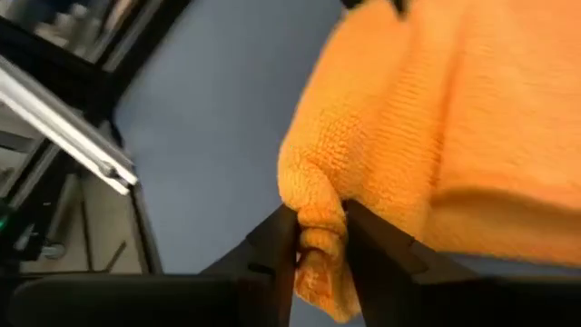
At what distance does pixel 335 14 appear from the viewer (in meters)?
0.14

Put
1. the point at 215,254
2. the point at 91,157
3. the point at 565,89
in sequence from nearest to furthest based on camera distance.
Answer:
1. the point at 565,89
2. the point at 215,254
3. the point at 91,157

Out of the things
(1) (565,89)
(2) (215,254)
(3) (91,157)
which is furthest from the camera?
(3) (91,157)

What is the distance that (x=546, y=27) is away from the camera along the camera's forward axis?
0.10 metres

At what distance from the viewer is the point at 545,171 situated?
9.1 cm

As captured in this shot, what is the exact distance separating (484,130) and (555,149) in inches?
0.80

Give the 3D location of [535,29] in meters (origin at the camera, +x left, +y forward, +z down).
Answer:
(-0.086, 0.105, -0.049)

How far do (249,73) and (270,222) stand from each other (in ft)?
0.34

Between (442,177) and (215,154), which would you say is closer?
(442,177)

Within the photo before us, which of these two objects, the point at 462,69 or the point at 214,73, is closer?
the point at 462,69

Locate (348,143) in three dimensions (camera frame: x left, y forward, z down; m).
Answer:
(-0.020, 0.107, -0.008)

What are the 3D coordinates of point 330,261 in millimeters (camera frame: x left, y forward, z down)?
(-12, 93, 30)

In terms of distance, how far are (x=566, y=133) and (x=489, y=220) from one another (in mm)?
36

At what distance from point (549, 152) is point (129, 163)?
225mm

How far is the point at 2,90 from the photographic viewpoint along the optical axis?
0.633ft

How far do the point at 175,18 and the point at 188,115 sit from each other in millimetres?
99

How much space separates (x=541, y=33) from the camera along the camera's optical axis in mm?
104

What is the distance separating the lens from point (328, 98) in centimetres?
11.3

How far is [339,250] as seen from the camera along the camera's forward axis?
9.4 cm

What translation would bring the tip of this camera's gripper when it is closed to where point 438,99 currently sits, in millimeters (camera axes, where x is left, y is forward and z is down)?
(-44, 2, -43)

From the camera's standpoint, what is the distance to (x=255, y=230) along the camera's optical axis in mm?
80

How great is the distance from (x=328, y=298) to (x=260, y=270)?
1.81 inches

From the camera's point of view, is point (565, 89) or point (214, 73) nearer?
point (565, 89)

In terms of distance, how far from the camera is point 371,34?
123 millimetres

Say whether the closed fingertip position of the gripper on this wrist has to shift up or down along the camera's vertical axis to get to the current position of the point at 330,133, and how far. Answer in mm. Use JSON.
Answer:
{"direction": "up", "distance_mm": 30}

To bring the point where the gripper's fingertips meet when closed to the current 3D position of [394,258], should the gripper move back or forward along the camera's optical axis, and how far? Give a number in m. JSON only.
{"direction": "back", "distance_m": 0.044}

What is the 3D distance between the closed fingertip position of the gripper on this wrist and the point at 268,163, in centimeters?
4.2
